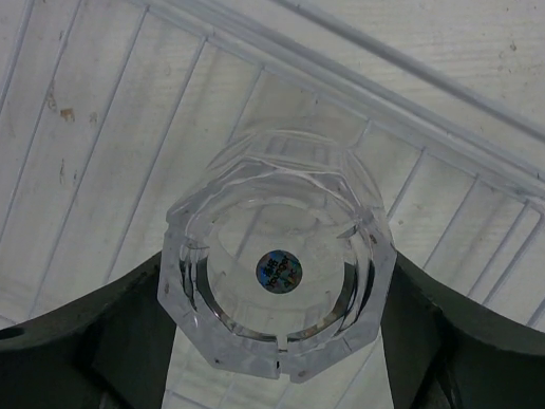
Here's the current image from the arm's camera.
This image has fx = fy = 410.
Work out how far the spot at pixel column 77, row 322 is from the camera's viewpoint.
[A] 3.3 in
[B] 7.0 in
A
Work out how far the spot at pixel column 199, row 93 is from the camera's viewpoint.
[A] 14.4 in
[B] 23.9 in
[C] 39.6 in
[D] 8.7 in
D
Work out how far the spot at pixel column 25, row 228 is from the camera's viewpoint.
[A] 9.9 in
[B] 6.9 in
A
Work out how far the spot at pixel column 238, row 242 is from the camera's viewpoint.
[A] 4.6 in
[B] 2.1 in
A
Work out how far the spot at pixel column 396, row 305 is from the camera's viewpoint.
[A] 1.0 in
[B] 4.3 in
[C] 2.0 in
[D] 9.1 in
B
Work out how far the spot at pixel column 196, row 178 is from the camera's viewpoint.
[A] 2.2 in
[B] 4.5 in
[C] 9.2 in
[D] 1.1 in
C
